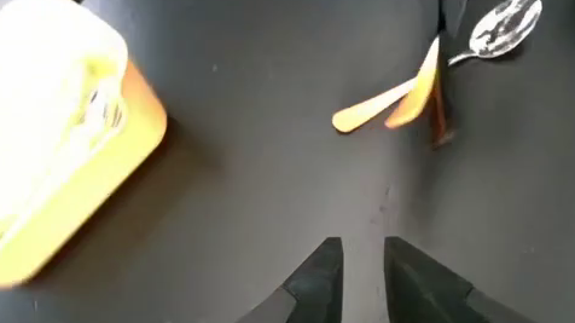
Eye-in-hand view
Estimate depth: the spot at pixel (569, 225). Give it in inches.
8.5
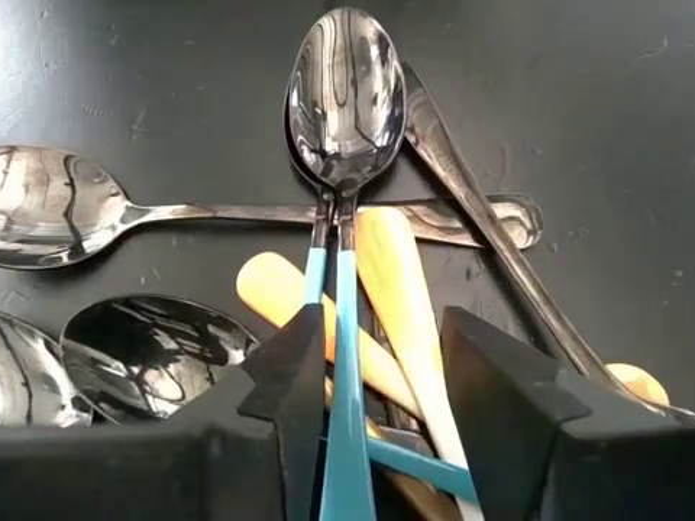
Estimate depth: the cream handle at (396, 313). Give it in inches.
4.6
